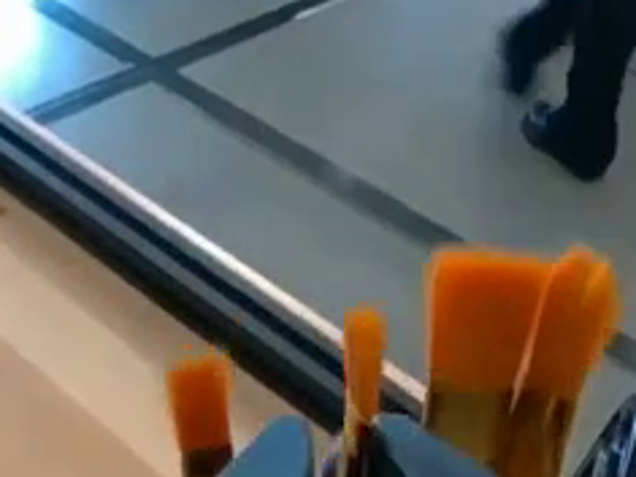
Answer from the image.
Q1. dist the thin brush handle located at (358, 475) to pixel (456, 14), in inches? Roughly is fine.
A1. approx. 99 in

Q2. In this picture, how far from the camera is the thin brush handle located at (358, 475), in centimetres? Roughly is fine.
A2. approx. 10 cm

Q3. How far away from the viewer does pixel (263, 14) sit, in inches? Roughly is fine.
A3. approx. 93 in

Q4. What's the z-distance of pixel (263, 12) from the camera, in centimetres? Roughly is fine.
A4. approx. 238 cm

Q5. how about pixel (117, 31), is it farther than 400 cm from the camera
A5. no

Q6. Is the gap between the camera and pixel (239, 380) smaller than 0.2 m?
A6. no

